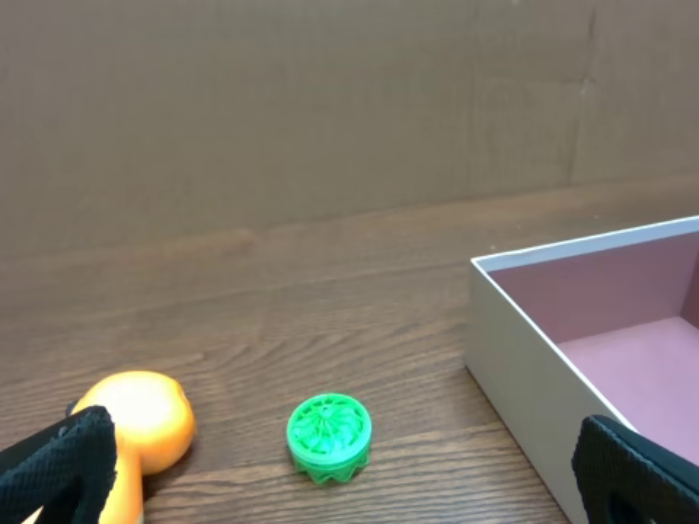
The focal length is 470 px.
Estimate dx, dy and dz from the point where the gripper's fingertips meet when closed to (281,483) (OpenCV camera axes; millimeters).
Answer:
(-39, 97, 182)

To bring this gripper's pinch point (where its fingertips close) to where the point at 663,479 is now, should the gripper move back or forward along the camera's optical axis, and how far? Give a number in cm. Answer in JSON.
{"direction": "back", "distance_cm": 2.5}

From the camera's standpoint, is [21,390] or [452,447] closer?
[452,447]

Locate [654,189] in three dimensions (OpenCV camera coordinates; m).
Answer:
(0.392, -0.093, 0.603)

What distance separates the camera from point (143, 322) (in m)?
0.43

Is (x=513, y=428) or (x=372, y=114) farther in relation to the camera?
(x=372, y=114)

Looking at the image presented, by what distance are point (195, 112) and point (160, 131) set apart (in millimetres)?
45

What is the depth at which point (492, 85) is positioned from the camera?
558mm

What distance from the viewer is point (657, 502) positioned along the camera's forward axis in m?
0.07

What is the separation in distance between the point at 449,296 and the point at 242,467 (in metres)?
0.23

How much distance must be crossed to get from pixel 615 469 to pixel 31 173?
620 mm

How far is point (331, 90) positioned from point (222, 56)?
0.12 metres

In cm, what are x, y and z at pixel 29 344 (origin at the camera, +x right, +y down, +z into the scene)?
(-28.7, 7.4, 42.0)

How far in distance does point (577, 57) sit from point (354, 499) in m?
0.55

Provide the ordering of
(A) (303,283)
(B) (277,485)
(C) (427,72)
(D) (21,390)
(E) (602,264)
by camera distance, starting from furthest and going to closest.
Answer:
(C) (427,72)
(A) (303,283)
(D) (21,390)
(E) (602,264)
(B) (277,485)

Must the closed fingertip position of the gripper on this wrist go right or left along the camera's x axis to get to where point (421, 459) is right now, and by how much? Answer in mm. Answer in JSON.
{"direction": "right", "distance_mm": 45}

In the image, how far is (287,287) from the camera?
46.8 cm

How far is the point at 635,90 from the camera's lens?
1.934 feet

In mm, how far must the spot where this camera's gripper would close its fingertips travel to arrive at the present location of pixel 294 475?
211

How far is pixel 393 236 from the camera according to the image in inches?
21.52

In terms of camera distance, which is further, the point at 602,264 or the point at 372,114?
the point at 372,114

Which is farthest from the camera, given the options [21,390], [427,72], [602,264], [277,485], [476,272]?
[427,72]

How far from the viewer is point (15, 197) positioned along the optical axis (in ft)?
1.77

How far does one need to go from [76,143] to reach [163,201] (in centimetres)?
11.0

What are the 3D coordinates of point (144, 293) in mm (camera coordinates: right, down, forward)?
(-209, 32, 482)

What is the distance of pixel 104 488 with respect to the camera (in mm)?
91

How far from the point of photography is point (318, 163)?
574 mm
